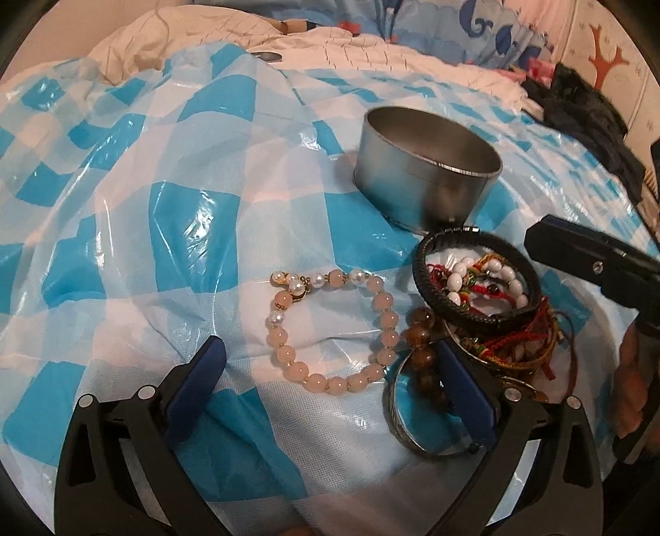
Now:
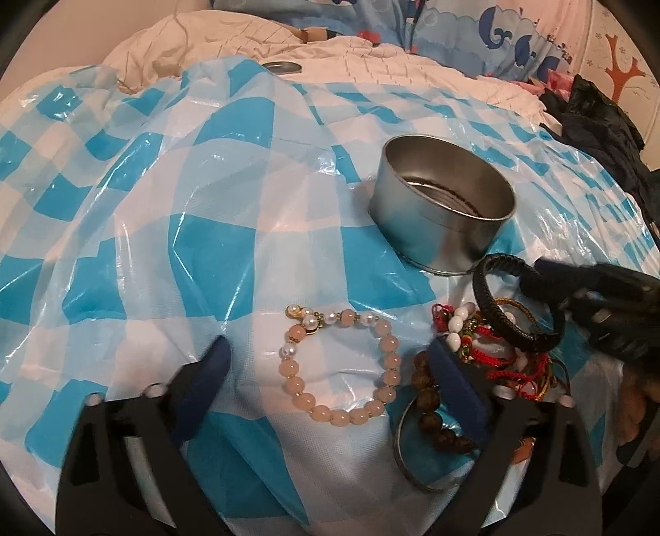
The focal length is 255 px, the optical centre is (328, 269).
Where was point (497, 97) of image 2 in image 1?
[478, 83]
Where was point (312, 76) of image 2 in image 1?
[293, 64]
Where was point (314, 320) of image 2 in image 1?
[301, 284]
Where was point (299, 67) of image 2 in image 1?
[279, 56]
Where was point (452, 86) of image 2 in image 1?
[432, 72]
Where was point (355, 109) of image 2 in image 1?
[336, 90]
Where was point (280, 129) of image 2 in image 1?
[262, 104]
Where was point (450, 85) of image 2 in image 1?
[430, 72]
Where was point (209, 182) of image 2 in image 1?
[191, 153]
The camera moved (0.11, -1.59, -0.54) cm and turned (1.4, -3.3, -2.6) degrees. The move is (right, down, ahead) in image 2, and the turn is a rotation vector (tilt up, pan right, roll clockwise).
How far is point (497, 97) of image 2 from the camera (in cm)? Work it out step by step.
Match in image 1: (478, 83)
Lens distortion: too large to triangulate
Depth by eye ≈ 53.2 cm
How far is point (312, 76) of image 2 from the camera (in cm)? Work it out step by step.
Match in image 1: (293, 64)
Lens distortion: too large to triangulate
Depth by eye ≈ 42.3 cm
